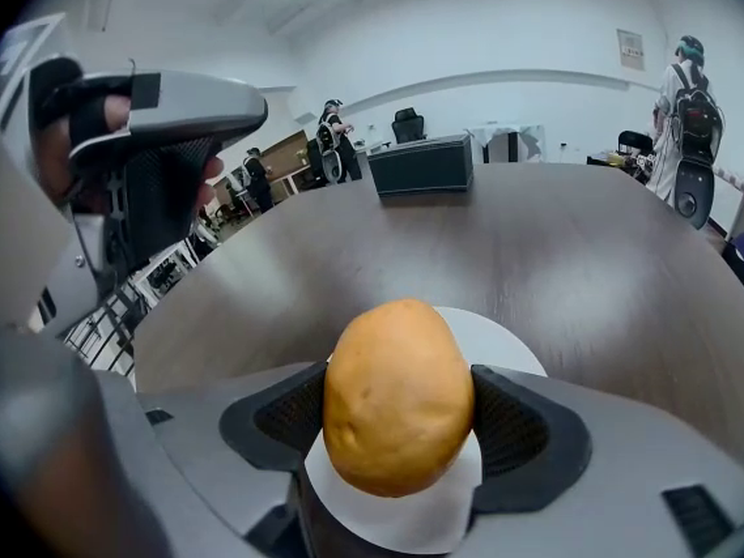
Q: In this image, is the black box narrower than 20 centimetres?
A: yep
